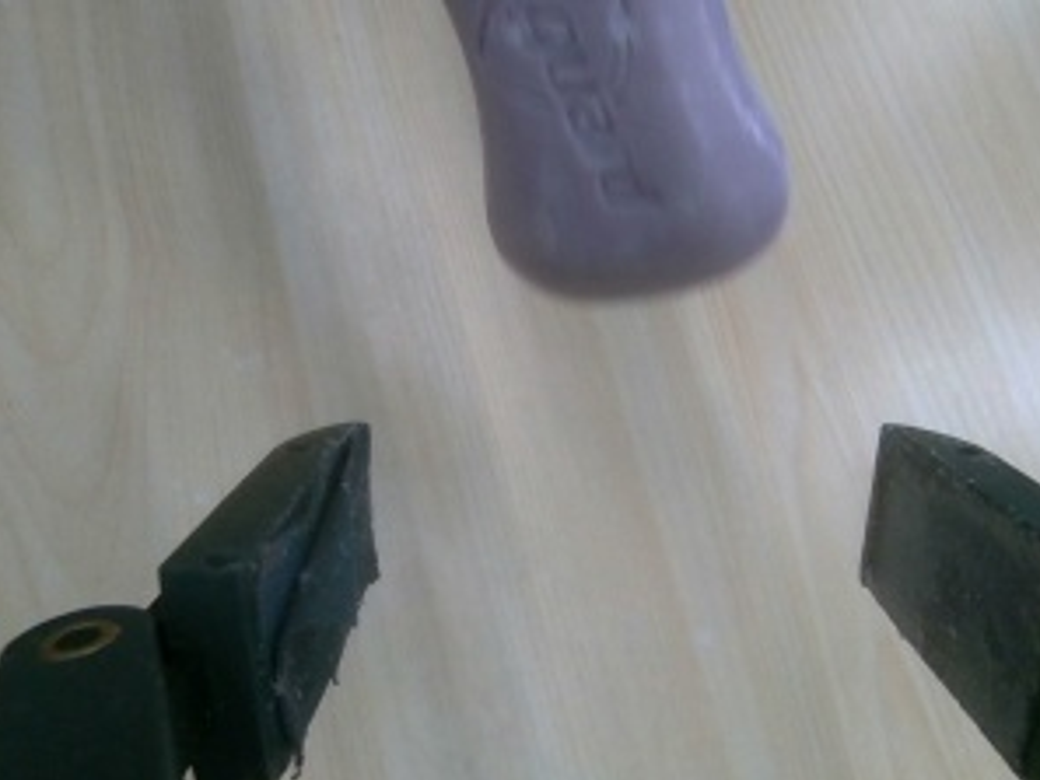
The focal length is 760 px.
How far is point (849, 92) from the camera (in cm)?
29.8
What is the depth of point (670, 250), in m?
0.117
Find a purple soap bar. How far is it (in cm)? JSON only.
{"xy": [635, 155], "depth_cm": 11.4}
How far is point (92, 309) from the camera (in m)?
0.156
